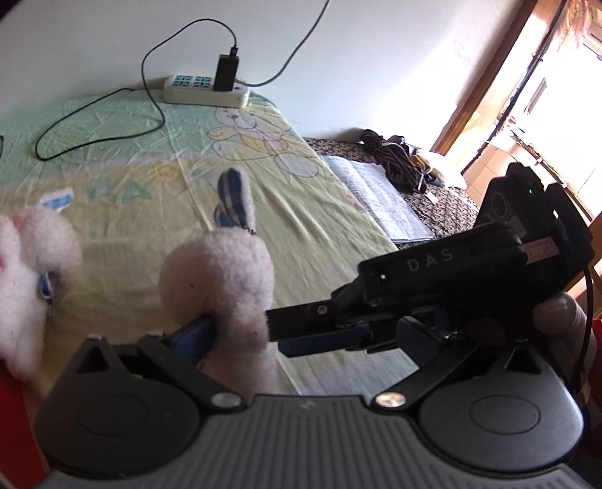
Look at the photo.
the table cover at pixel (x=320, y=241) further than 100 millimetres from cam yes
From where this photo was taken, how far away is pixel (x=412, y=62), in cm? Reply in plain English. Along the camera's viewing axis, pixel (x=412, y=62) is 70.3 centimetres out.
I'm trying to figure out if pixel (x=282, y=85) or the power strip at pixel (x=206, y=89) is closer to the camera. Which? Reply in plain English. Comparing how far pixel (x=282, y=85) and the power strip at pixel (x=206, y=89) are from the camera, the nearer is the power strip at pixel (x=206, y=89).
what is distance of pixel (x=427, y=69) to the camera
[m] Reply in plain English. The estimated depth of pixel (x=427, y=69) from the camera is 0.749 metres.
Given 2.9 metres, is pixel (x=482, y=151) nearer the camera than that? yes
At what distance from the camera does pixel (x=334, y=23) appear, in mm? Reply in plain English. The z-distance from the camera to pixel (x=334, y=23) is 505 millimetres.
